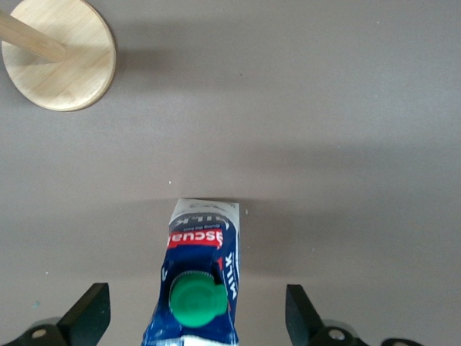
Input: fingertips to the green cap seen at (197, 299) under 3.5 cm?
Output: Yes.
